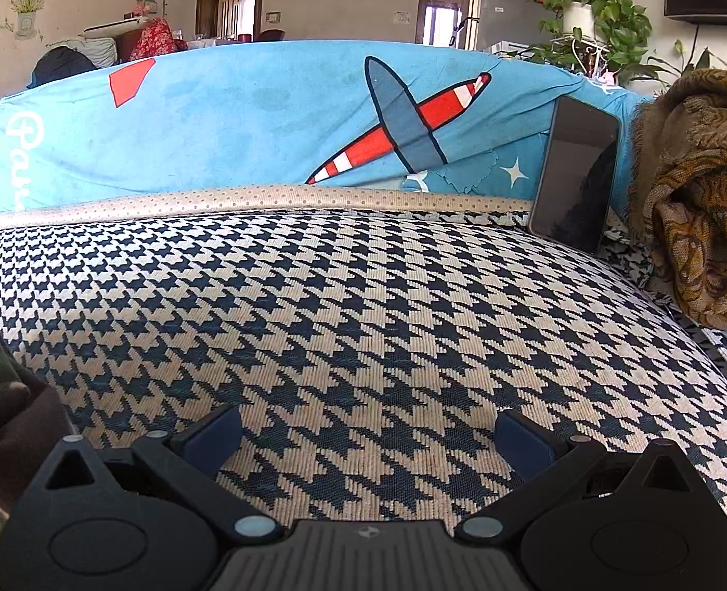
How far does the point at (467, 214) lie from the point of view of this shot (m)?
0.360
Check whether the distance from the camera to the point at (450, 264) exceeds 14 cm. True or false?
True
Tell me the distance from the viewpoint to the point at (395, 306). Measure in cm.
22.0
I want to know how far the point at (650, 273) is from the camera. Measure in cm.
29.4
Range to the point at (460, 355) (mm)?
187
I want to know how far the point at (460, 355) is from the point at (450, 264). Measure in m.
0.096
